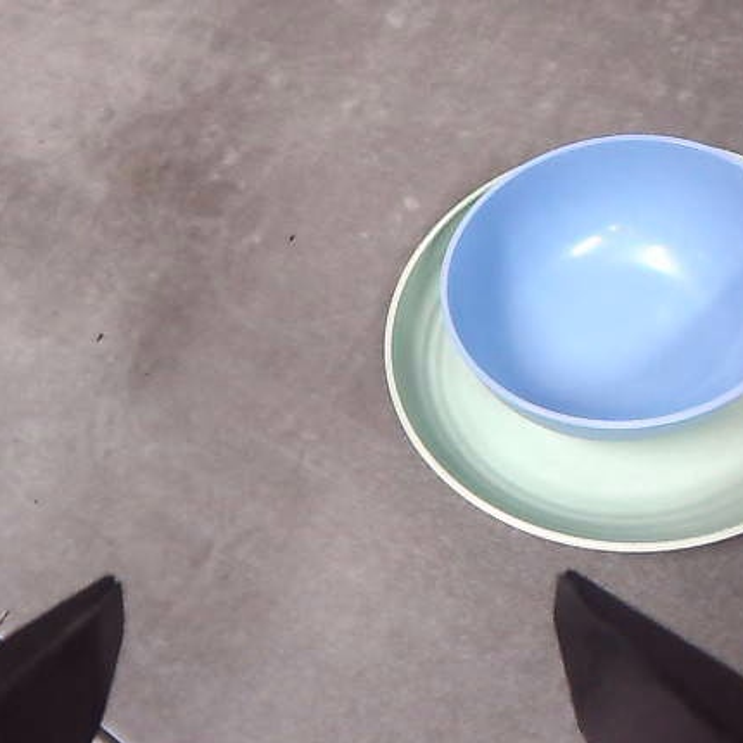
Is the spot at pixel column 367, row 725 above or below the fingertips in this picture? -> Below
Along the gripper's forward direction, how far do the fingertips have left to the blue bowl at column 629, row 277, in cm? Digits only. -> 26.3
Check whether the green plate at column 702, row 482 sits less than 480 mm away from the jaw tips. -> Yep
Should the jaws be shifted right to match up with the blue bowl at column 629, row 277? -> Yep
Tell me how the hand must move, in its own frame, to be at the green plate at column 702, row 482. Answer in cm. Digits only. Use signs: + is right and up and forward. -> [14.6, -6.8, 17.9]
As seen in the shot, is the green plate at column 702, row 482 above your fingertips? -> Yep
